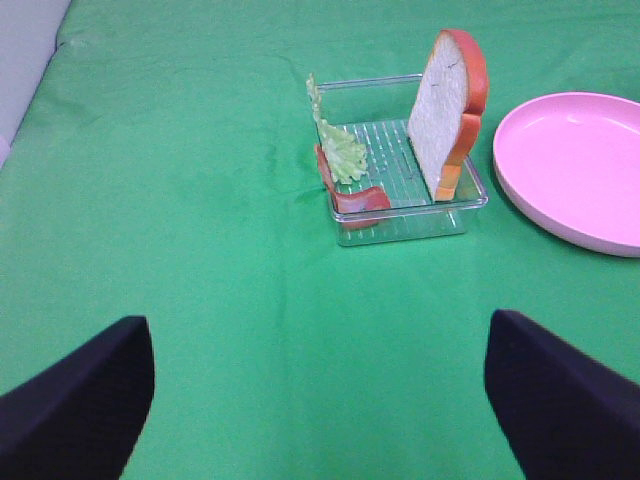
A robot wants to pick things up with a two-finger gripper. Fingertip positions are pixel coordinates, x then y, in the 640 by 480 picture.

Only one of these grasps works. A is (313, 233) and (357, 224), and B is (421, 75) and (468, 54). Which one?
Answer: B

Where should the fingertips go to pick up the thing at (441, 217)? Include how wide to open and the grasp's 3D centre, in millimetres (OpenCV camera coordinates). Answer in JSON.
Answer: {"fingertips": [[310, 190], [364, 186]], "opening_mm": 52, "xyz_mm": [19, -29, 480]}

